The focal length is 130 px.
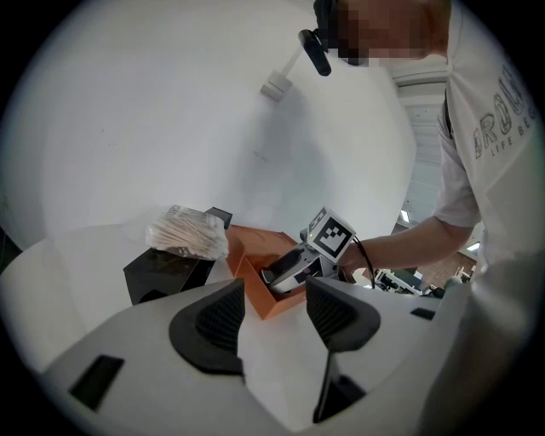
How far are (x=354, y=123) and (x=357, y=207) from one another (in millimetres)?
516

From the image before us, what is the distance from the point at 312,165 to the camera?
20.83 inches

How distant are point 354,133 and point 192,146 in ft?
2.54

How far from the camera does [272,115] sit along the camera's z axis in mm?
392

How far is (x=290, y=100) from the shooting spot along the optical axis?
0.39m

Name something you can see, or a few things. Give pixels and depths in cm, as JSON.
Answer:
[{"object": "orange box", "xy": [256, 256], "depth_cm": 29.8}]

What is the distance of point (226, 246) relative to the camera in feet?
0.40

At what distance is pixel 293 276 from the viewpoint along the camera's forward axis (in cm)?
21.8

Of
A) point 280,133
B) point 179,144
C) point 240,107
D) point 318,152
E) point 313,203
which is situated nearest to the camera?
point 179,144

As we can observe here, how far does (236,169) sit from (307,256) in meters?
0.35

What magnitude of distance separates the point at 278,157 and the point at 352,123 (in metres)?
0.50

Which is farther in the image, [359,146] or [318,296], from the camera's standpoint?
[359,146]

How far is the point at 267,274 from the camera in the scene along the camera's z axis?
0.879 feet

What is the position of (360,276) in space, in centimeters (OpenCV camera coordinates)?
(48.2, 33.4, 60.1)

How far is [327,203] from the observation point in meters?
0.64

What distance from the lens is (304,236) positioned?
26.5 cm

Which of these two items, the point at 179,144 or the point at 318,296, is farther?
the point at 179,144

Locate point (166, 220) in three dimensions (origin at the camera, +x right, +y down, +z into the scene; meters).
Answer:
(-0.096, 0.003, 0.095)
